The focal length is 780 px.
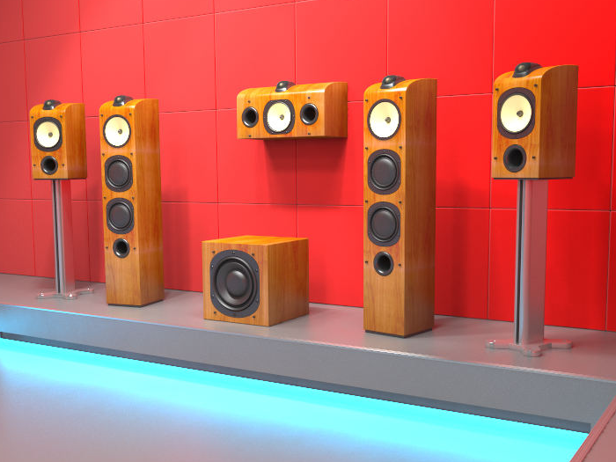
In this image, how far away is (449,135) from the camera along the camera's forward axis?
11.6 feet

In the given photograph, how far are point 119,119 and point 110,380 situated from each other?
4.18 feet

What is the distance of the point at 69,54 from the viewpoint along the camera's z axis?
4.72 metres

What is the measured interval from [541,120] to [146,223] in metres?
2.02

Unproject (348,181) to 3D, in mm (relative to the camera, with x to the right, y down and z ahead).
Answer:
(199, -239, 3819)

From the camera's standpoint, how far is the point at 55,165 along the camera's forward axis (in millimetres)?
4340

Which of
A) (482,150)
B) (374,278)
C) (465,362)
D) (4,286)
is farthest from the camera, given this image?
(4,286)

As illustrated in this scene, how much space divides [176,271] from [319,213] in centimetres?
100

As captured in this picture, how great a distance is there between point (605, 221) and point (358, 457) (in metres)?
1.49

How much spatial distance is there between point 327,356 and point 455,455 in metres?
0.69

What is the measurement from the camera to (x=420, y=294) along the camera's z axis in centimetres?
321

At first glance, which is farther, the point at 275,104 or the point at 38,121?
the point at 38,121

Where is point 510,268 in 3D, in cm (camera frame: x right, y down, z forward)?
(89, 17, 344)

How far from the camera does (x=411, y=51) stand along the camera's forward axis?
3.61 m

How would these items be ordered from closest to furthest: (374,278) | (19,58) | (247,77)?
(374,278) < (247,77) < (19,58)

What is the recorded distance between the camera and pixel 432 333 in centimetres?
322

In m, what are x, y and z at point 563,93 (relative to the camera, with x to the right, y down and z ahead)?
(0.92, -0.49, 2.84)

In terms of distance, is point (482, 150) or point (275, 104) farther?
point (275, 104)

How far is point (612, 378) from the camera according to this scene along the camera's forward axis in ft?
8.25

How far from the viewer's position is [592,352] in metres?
2.89

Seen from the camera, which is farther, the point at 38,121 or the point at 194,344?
the point at 38,121

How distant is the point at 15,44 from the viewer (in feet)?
16.3

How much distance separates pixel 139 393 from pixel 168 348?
10.9 inches
